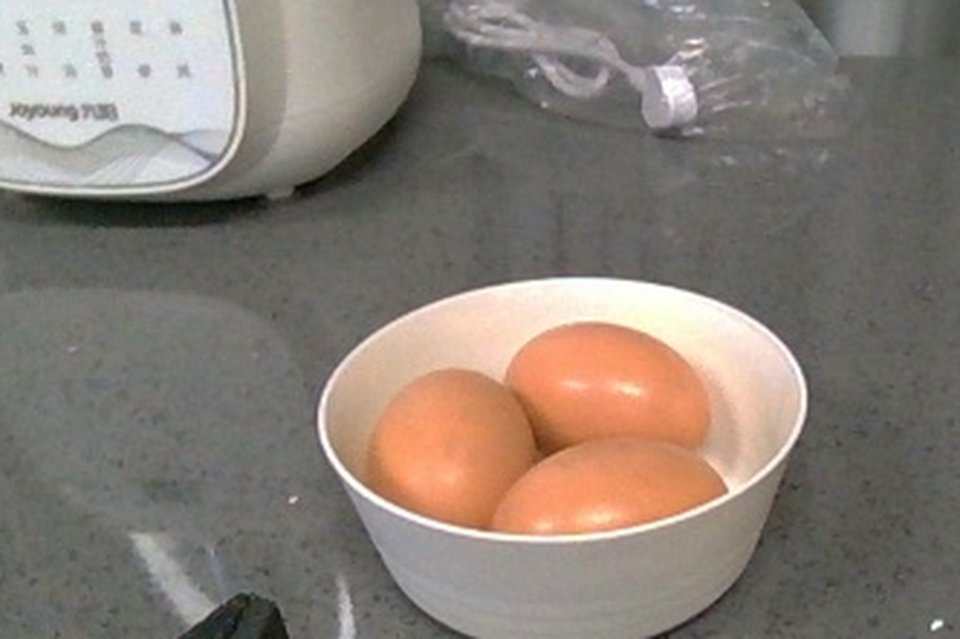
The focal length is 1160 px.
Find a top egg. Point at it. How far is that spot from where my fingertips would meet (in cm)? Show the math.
Where the fingertips would meet: at (733, 628), depth ~ 10.0 cm
Top egg: at (591, 383), depth ~ 29.9 cm
Forward = object depth - fingertip depth = 29.9 - 10.0 = 19.9 cm
Right of the fingertips ~ -2.1 cm
Down from the fingertips ~ -1.9 cm
Distance = sqrt(forward**2 + right**2 + down**2) = sqrt(19.9**2 + (-2.1)**2 + (-1.9)**2) = 20.1 cm
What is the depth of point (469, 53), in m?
0.667
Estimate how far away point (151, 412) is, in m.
0.366
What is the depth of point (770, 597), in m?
0.286
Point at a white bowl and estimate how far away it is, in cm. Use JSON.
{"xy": [617, 588], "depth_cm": 24.9}
